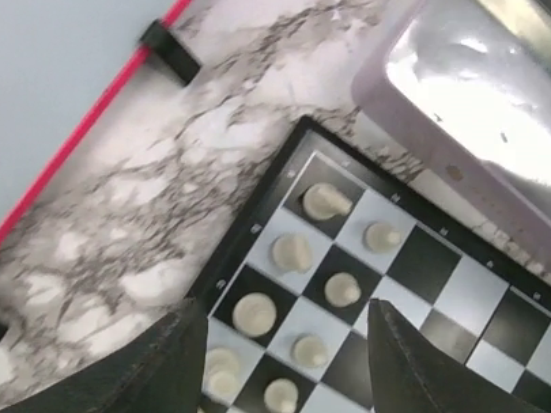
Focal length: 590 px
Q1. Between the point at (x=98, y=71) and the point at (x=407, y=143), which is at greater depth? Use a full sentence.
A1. Comparing the point at (x=407, y=143) and the point at (x=98, y=71), the more distant object is the point at (x=407, y=143).

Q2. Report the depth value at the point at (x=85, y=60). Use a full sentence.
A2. Seen from the camera, the point at (x=85, y=60) lies at a depth of 10.0 inches.

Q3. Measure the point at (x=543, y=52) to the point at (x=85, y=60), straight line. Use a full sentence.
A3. The distance of the point at (x=543, y=52) from the point at (x=85, y=60) is about 9.6 inches.

